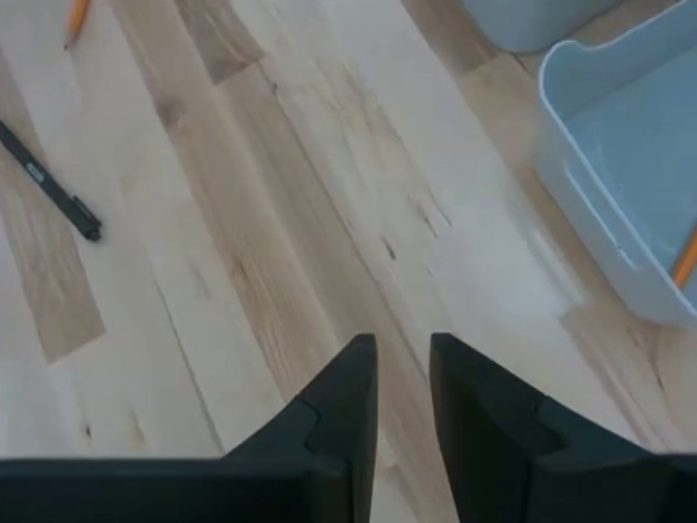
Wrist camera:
Relative to the camera, the point at (448, 35) sits at a depth of 31.0 cm.
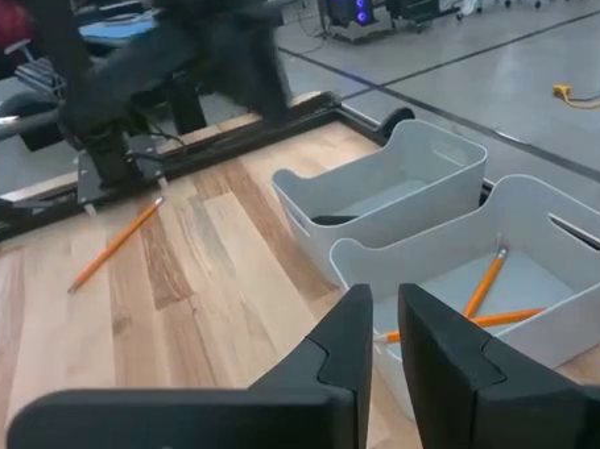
Relative to the camera, the point at (351, 211) sits at a depth of 51.4 cm.
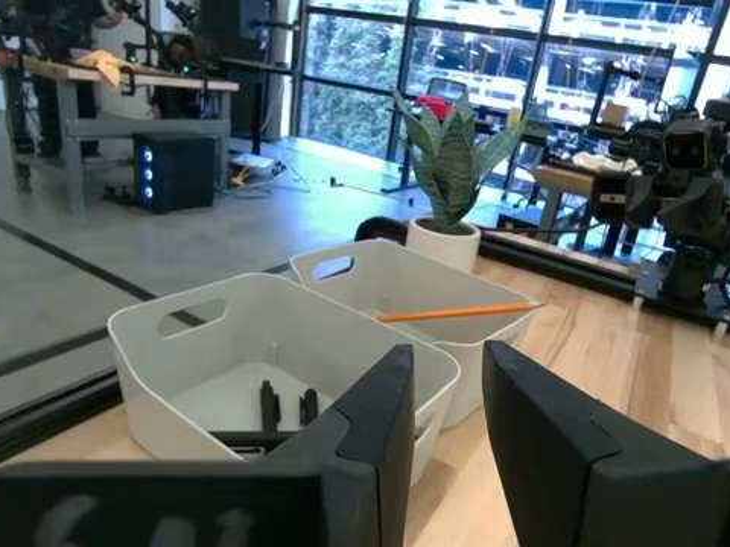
Relative to the camera, the point at (96, 309) sits at a depth of 221.3 cm.
